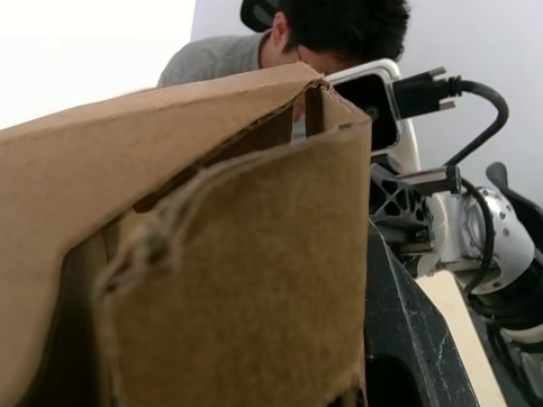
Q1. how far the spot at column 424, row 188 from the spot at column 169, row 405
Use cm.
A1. 17.6 centimetres

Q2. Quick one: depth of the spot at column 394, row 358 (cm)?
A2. 6.0 centimetres

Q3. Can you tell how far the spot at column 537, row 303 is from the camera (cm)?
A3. 30.7 centimetres

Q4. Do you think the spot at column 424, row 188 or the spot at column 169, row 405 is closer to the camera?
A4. the spot at column 169, row 405

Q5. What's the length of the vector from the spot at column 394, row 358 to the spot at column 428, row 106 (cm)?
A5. 18.4 centimetres

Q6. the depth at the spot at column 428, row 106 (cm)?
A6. 21.8 centimetres

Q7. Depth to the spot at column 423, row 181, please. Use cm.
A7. 20.5 centimetres

